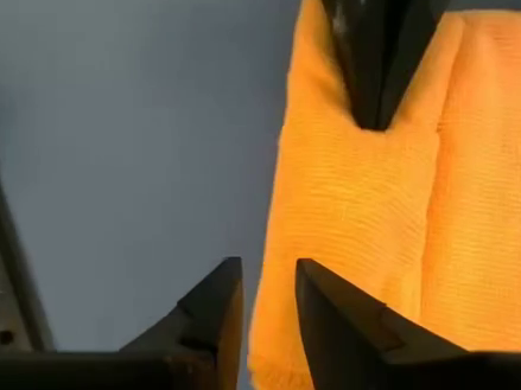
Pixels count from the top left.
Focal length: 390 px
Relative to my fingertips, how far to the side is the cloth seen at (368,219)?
34 mm to the right
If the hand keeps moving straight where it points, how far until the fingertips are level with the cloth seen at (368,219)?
approximately 19 mm
